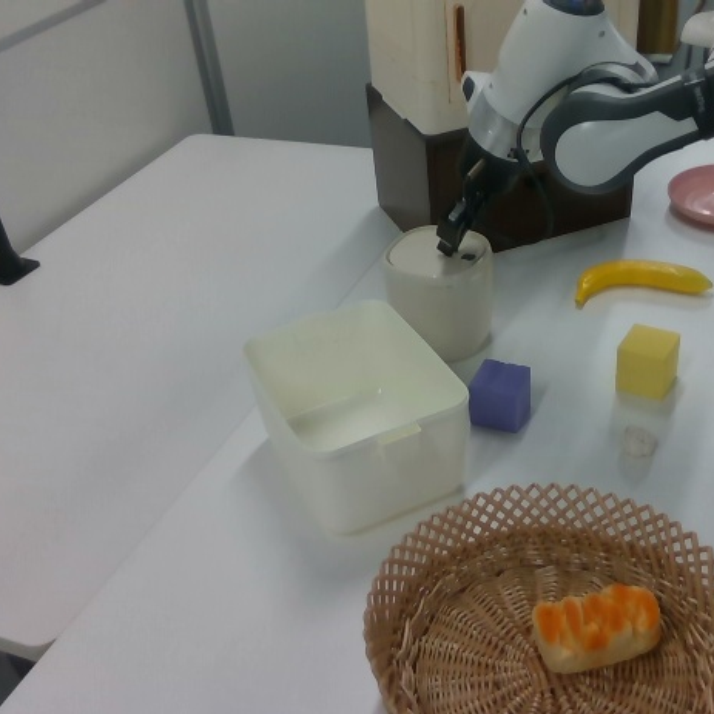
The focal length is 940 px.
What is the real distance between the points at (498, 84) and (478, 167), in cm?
10.2
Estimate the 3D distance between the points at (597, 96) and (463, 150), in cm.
21.3
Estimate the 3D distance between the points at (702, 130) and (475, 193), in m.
0.293
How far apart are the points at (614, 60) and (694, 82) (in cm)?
12.6
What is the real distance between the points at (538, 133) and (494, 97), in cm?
6.2
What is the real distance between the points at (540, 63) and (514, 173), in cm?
15.0
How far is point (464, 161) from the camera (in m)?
1.073
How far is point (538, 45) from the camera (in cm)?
93.8
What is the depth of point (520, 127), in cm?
100.4
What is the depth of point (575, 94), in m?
0.922
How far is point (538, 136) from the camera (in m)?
1.022
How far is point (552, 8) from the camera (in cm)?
92.3
